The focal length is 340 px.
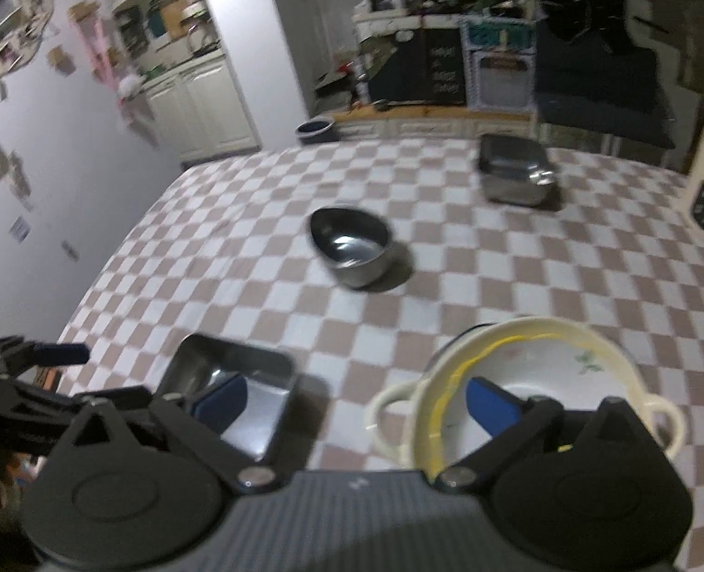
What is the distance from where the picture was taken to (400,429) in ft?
0.848

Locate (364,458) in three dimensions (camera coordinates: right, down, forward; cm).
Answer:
(0.9, 13.7, 24.9)

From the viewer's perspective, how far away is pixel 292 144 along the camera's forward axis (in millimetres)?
2046

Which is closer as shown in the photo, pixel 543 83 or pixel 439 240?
pixel 439 240

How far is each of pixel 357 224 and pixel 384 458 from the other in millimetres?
254

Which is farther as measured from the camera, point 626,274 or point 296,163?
point 296,163

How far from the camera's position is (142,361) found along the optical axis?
1.193ft

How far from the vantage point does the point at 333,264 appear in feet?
1.138

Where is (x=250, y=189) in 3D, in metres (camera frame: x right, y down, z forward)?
(-0.174, -0.167, 0.558)

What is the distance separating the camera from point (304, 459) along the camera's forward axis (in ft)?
0.841

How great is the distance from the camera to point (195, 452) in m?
0.060

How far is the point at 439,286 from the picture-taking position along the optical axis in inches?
13.52

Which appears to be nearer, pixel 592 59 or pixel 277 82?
pixel 592 59

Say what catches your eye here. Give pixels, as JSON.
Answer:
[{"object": "yellow-rimmed flowered plate", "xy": [555, 355]}, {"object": "cream handled bowl", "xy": [532, 369]}]

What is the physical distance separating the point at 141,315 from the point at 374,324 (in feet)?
1.085

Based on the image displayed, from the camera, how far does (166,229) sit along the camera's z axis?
54.5cm

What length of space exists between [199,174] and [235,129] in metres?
1.661

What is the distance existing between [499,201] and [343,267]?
9.13 inches
